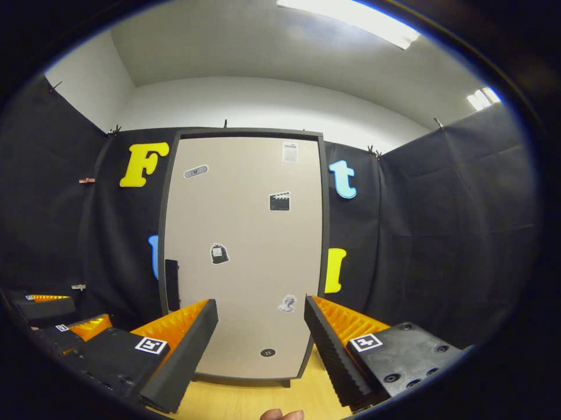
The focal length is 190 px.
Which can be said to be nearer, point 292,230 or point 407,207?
point 292,230

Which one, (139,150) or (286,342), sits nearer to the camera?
(286,342)

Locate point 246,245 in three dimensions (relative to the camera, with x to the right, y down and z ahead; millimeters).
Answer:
(-66, 80, 355)

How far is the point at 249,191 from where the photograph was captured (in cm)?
37.4

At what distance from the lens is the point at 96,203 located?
617mm

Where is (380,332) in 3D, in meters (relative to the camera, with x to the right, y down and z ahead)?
(0.058, 0.074, 0.070)

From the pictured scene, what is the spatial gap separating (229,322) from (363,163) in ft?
3.989

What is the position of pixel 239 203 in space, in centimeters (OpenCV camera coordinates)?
(-8.2, -1.4, 36.6)

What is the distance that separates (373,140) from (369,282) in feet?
3.889

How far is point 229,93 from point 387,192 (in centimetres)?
128.5

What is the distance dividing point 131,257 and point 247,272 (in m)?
0.782

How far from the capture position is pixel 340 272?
96.9 centimetres

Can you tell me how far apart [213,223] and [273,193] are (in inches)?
5.54

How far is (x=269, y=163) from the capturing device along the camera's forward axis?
39.2cm

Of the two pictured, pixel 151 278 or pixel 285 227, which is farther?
pixel 151 278

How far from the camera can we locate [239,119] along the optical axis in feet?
3.431

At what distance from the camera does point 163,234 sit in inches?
12.91

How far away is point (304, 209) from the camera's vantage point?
384 mm

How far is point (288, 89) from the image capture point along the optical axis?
1.208 metres

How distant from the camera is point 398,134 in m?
1.381

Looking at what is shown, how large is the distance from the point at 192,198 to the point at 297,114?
116.2cm
